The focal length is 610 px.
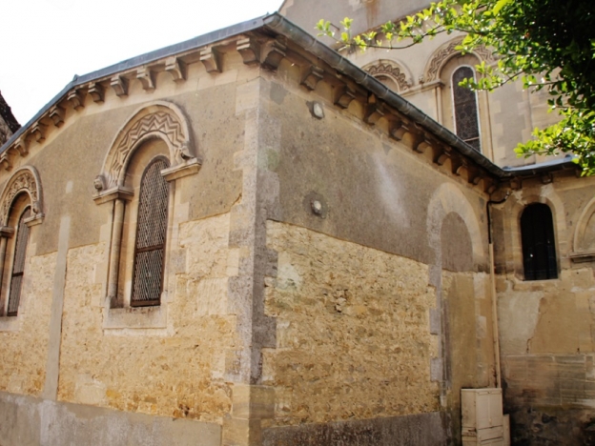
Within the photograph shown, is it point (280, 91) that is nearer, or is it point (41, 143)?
point (280, 91)

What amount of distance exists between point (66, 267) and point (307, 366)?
3902 millimetres

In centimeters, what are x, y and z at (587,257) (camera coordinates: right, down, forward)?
(456, 55, 970)

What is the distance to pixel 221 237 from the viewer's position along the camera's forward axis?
614 cm

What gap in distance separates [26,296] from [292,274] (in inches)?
193

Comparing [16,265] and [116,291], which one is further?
[16,265]

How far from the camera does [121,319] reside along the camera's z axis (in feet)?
23.0

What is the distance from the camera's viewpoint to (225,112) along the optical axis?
21.4 ft

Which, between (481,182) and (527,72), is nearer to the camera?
(527,72)

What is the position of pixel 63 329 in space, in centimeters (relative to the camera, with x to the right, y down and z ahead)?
(-308, 140, 796)

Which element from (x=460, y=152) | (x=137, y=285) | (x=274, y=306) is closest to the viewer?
(x=274, y=306)

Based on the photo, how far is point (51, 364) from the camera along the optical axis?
805 centimetres

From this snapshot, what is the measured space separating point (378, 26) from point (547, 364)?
7.75 meters

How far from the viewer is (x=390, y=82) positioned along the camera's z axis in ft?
44.1

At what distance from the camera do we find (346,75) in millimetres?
7152

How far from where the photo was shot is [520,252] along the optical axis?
10451 millimetres

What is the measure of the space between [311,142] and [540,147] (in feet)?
8.72

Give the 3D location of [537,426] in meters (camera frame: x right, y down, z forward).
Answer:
(3.73, 3.17, 9.60)

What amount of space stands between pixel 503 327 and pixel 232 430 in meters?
6.13

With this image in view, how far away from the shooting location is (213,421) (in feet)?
18.9

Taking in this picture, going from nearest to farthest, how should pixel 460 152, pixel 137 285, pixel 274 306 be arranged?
pixel 274 306
pixel 137 285
pixel 460 152

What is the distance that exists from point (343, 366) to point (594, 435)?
4.69m

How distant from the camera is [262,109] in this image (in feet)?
20.7
